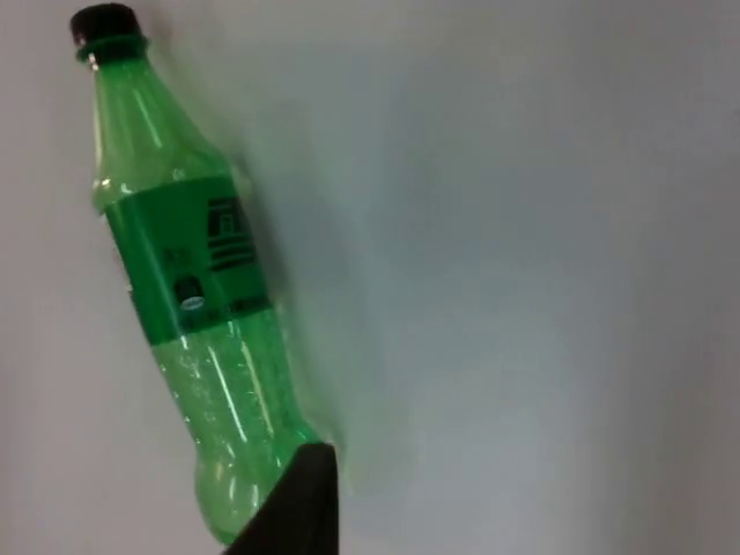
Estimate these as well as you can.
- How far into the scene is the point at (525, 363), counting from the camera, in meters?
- Depth: 0.318 meters.
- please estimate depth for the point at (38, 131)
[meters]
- That's 0.356 meters.
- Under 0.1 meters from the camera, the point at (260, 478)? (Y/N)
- N
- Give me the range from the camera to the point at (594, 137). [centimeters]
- The camera is 30.2 centimeters from the point at (594, 137).
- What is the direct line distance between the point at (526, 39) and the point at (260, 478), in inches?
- Roughly 8.7 inches in a straight line.
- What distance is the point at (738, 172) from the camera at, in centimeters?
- The point at (738, 172) sits about 29.2 centimeters away.
